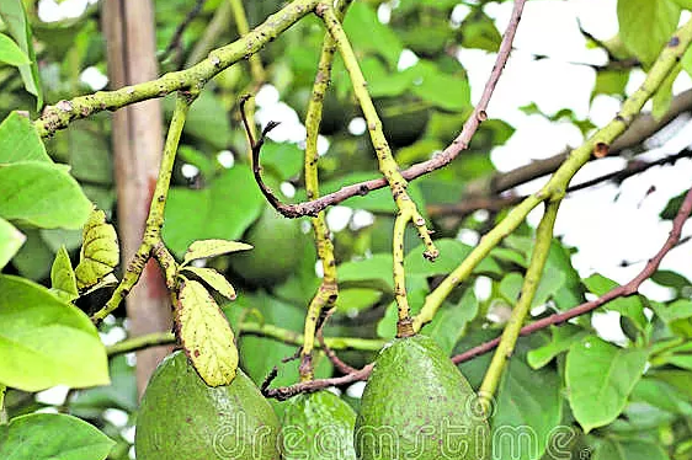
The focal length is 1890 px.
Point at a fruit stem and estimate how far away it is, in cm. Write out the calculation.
Location: (522, 301)
Endpoints: (485, 407), (562, 193)
Apparent size = √((562 − 485)² + (407 − 193)²) = 227 px
Physical size ≈ 13.7 cm
Distance = focal length × physical size ÷ apparent size = 1890 × 13.7 ÷ 227 = 114.1 cm
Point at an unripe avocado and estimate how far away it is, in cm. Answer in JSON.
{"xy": [207, 449], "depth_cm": 99.1}
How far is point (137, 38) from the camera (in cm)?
150.3
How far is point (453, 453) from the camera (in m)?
0.991
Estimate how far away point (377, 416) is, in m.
1.004
